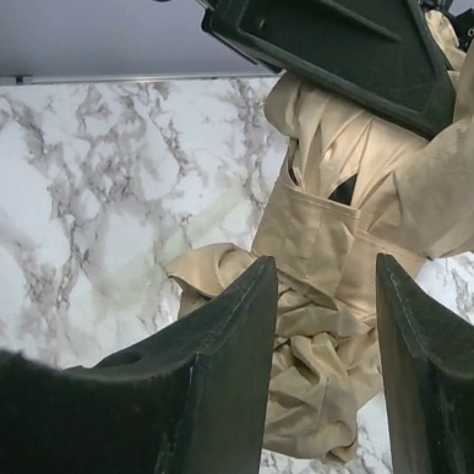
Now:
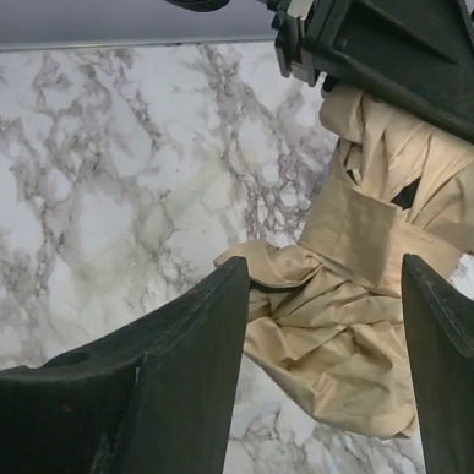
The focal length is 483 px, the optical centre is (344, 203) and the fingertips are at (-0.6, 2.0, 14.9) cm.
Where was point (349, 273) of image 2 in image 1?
[293, 282]
